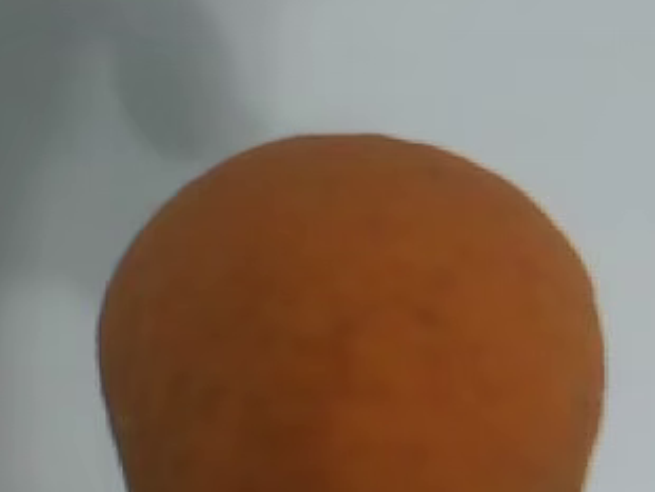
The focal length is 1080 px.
i need the depth for point (588,159)
Report lengths in cm. No need to be exact. Answer in a sentence.
=> As far as I can tell, point (588,159) is 35 cm from the camera.
Compute the depth of point (552,178) in camera coordinates. Report lengths in cm. No need to be exact. Answer in a sentence.
=> From the viewpoint of this photo, point (552,178) is 35 cm away.
What distance separates point (286,74) from point (406,127), in cm? No need to be exact. Answer in a sentence.
=> In the real scene, point (286,74) and point (406,127) are separated by 4 cm, point to point.
I want to know how far point (68,474) is from the camera. Report lengths in cm. No need to be exact. Answer in a sentence.
=> Relative to the camera, point (68,474) sits at a depth of 35 cm.
How far apart, point to point, are point (552,178) and point (415,112), in cm? No need to be exact. Answer in a sentence.
=> The estimated distance from point (415,112) to point (552,178) is 5 cm.
distance camera point (406,127)
Report lengths in cm. No need to be exact. Answer in a sentence.
=> Along the camera's viewing axis, point (406,127) is 36 cm out.
Range to point (286,74), in cm? No need to be exact. Answer in a sentence.
=> The photo places point (286,74) at a depth of 37 cm.
